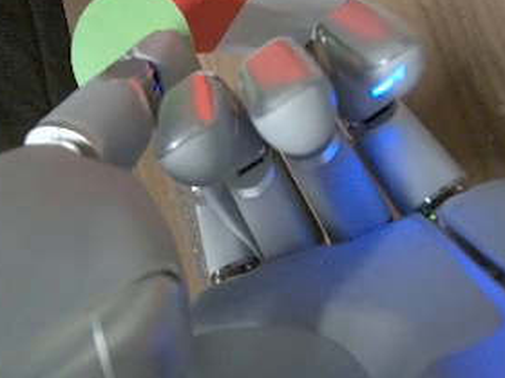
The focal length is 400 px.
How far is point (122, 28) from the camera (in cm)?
12.6
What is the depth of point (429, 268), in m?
0.069
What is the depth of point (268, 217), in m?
0.099
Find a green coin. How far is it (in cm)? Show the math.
Position in the image: (131, 11)
Opposite edges: (71, 46), (175, 4)
Size in pixels = sqrt((175 - 71)^2 + (46 - 4)^2) = 112 px
True size ≈ 3.5 cm
Depth = focal length * true size / size in pixels = 400 * 3.5 / 112 = 12.5 cm
